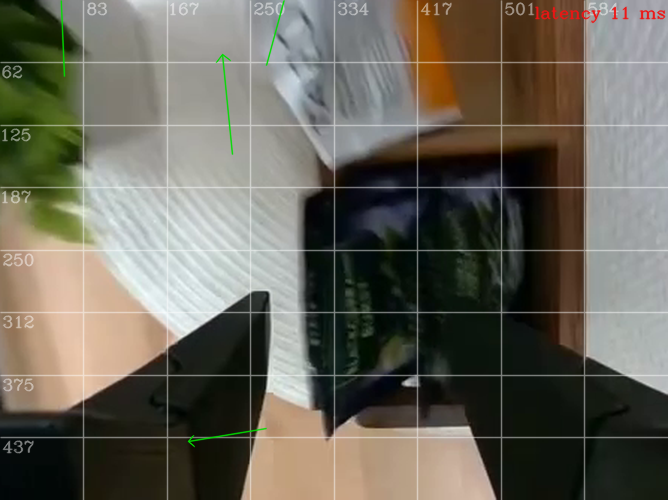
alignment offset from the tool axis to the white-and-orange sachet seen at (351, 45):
0.3 cm left; 5.9 cm up
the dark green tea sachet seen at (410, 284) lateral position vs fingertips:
1.5 cm right
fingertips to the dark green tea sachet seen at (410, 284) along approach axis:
3.1 cm
